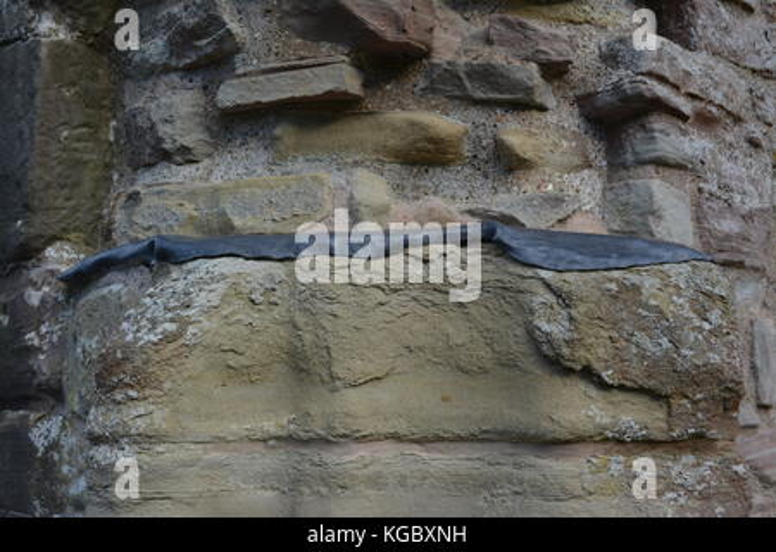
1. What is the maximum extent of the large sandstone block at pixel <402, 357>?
About 82 cm, I think.
